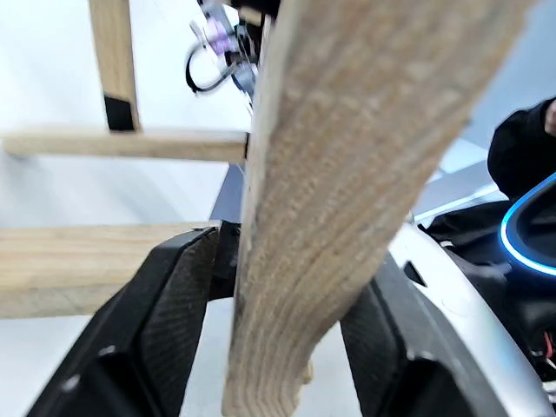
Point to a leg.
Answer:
(112, 52)

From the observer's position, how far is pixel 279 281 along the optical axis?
2.38 inches

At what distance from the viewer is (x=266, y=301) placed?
0.206 feet

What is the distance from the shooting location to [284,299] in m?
0.062

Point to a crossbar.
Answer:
(122, 143)

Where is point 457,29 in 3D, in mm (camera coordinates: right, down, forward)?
(29, -31, 42)

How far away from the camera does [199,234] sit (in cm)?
8.4

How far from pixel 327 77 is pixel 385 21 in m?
0.012

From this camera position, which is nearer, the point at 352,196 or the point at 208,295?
the point at 352,196

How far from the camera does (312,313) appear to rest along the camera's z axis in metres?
0.064

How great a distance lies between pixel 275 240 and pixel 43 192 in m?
0.292

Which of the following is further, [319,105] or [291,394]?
[291,394]

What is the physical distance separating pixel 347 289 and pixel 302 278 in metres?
0.011

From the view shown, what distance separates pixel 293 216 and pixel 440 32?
40 mm

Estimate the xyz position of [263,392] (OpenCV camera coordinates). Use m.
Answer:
(-0.004, 0.053, 0.082)

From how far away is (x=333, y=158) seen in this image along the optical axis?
0.052m

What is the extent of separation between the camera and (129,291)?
6.0 cm

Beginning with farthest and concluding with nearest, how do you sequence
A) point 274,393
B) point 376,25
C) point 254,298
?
point 274,393 → point 254,298 → point 376,25

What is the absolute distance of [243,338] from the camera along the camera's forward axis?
2.72 inches
